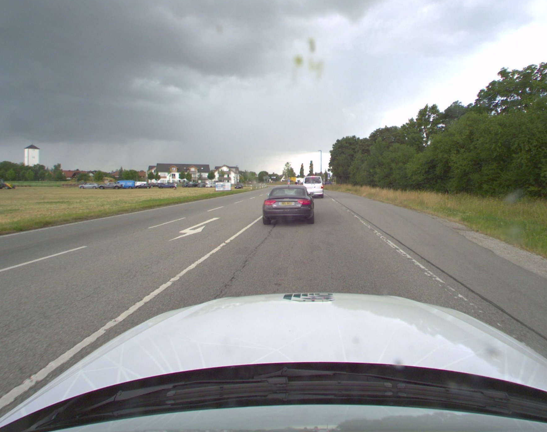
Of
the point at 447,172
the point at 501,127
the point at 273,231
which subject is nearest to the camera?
the point at 273,231

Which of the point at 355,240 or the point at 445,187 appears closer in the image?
the point at 355,240

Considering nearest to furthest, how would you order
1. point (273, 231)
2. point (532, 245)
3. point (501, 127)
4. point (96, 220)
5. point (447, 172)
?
point (532, 245) < point (273, 231) < point (96, 220) < point (501, 127) < point (447, 172)

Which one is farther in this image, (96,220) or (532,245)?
(96,220)

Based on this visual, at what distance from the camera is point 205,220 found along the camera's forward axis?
42.1 ft

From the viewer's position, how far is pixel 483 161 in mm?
19920

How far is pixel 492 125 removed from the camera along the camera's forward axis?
55.6 feet

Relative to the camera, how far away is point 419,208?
16.7m

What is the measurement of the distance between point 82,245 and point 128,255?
2.15 m

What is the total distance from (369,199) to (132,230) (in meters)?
20.0

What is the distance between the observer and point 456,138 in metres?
20.1

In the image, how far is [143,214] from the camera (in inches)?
643

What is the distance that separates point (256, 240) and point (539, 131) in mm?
16928

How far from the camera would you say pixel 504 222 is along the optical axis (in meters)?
10.1

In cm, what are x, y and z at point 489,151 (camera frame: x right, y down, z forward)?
(1473, -433, 1891)

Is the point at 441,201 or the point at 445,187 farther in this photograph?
the point at 445,187

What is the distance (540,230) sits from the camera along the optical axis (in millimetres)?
7870

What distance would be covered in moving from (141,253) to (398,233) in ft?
21.5

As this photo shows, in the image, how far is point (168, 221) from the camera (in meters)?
12.9

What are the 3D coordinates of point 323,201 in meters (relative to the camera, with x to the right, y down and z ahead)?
(3.72, -1.09, 22.04)

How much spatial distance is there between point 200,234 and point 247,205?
10885 mm

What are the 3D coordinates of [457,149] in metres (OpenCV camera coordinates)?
(15.10, -5.31, 23.03)

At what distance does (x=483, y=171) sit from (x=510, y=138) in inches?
227
